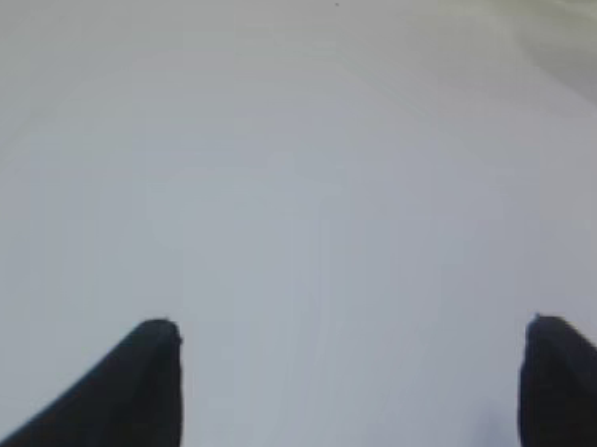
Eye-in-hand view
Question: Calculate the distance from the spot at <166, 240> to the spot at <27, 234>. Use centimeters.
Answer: 6.9

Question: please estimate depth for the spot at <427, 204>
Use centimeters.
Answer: 40.7

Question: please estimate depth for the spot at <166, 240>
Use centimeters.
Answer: 39.8

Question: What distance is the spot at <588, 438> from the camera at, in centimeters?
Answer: 9.3

